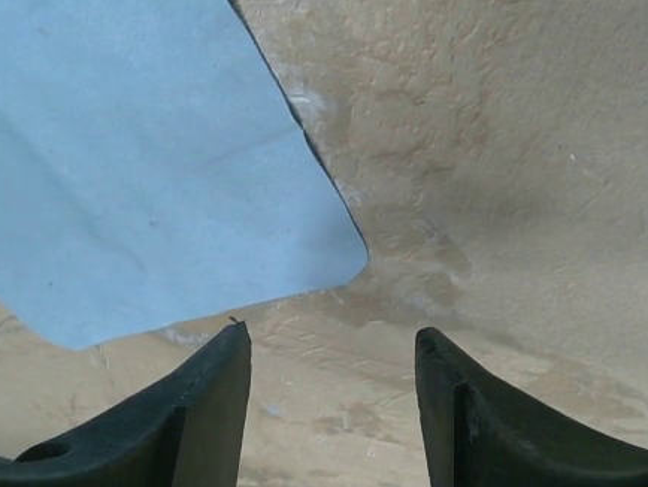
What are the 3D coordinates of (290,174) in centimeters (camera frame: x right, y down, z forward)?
(-0.9, -1.8, 15.3)

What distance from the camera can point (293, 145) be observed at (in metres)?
0.147

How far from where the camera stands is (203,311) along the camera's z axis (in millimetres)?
195

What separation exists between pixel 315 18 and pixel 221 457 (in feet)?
0.302

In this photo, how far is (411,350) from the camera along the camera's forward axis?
190 millimetres

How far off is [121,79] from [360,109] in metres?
0.058

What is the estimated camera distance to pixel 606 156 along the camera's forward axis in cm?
13.4

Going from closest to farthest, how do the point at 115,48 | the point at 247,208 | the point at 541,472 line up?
the point at 541,472 → the point at 115,48 → the point at 247,208

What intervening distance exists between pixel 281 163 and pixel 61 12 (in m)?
0.060

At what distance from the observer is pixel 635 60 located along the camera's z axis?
0.120 meters

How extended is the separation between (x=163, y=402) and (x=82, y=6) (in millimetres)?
91

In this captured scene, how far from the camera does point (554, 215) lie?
0.483ft

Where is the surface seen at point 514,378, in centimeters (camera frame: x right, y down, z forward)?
(6.3, 4.5, 19.1)

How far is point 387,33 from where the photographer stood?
0.412 feet

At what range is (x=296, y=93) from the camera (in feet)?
0.453

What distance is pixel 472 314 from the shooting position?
17.5 centimetres

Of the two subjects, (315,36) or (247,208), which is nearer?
(315,36)

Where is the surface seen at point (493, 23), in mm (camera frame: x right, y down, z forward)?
(34, -44, 120)

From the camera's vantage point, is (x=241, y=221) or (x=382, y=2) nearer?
(x=382, y=2)

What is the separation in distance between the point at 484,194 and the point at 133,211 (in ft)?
0.321

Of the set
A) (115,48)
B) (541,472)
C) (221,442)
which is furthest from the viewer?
(115,48)
